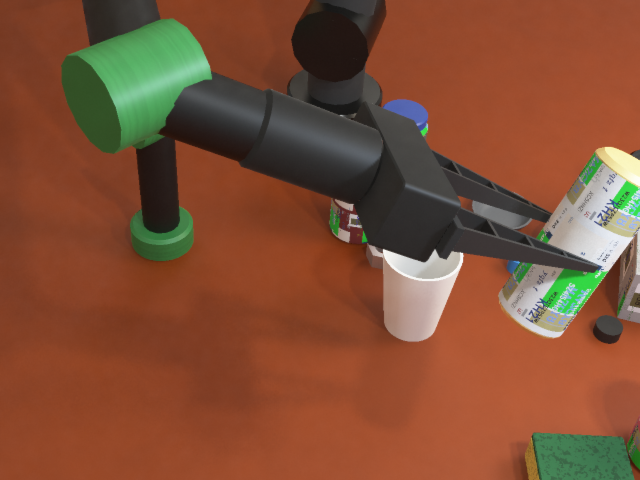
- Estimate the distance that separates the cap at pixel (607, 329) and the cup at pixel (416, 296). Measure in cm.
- The straight-line distance between the cap at pixel (607, 329) and the cup at pixel (416, 296) is 24.5 centimetres.
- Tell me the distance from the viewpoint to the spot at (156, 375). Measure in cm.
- The camera depth at the spot at (156, 375) is 99.2 centimetres.
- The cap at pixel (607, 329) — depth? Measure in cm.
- The cap at pixel (607, 329) lies at roughly 106.0 centimetres from the camera.
